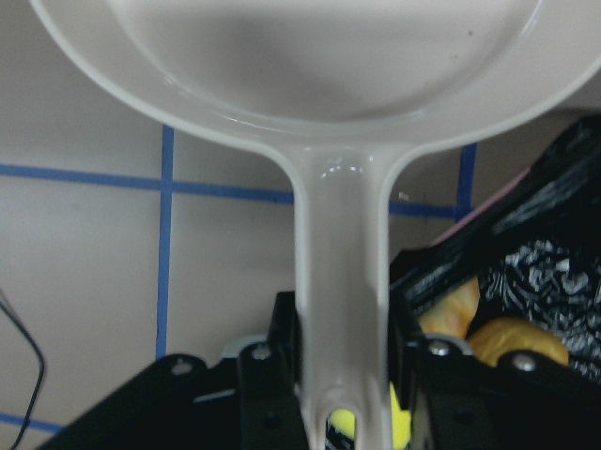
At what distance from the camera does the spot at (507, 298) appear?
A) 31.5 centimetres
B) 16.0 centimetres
A
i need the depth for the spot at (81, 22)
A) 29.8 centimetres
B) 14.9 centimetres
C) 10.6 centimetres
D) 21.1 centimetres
B
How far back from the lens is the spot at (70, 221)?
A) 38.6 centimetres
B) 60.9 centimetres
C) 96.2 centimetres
A
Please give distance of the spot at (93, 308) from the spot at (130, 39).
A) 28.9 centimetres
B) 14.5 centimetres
A
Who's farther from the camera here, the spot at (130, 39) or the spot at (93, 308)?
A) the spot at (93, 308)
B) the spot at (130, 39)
A
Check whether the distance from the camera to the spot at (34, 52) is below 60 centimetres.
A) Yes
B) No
A
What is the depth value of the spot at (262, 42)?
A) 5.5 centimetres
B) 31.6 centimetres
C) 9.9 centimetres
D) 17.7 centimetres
D
